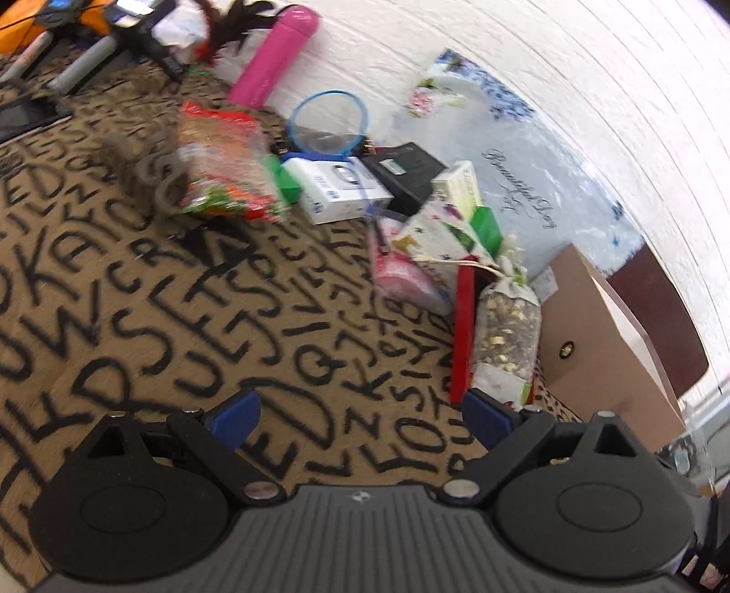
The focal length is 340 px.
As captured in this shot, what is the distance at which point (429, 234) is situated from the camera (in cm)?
32.1

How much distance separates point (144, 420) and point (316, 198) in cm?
24.1

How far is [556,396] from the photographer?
36.7 centimetres

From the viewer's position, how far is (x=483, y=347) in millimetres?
256

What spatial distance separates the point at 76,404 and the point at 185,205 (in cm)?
13.4

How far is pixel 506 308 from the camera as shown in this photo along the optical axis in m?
0.267

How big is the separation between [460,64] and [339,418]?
51.7cm

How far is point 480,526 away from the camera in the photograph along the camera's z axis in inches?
1.88

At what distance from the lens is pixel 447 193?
1.164ft

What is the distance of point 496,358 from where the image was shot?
25.3 centimetres

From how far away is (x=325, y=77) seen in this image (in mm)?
473

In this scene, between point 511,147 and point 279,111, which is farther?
point 279,111

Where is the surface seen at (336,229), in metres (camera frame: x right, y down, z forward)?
(-0.022, -0.078, 0.327)

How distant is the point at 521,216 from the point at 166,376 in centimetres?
54.6

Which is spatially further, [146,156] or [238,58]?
[238,58]

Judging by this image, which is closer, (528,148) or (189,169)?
(189,169)

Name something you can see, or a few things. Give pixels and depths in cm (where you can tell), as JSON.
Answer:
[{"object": "green box", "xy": [487, 227], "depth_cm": 38.8}, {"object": "blue hoop", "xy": [329, 121]}, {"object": "snack packet", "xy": [224, 164], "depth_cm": 22.3}]

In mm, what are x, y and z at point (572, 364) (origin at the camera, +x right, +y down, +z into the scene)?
(256, 67, 345)
